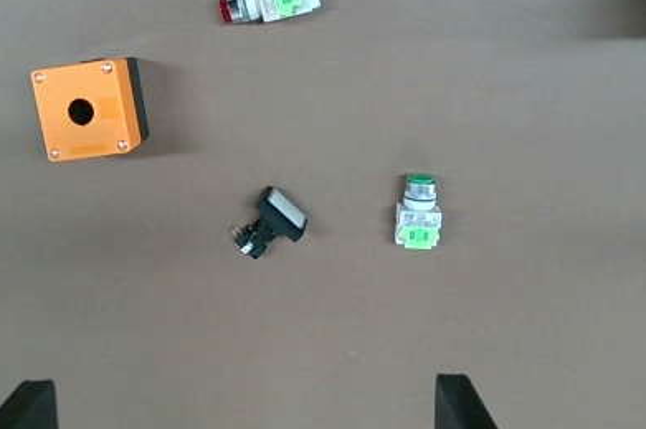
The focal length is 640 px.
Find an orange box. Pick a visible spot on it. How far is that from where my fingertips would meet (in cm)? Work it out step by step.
Where the fingertips would meet: pixel (250, 389), depth ~ 16.4 cm
Orange box: pixel (90, 103), depth ~ 52.3 cm
Ahead = object depth - fingertip depth = 52.3 - 16.4 = 35.9 cm
Right of the fingertips ~ -15.4 cm
Down from the fingertips ~ -9.9 cm
Distance = sqrt(ahead**2 + right**2 + down**2) = sqrt(35.9**2 + (-15.4)**2 + (-9.9)**2) = 40.3 cm
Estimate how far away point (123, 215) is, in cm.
60.6
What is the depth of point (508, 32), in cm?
55.9
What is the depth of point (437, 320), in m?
0.615
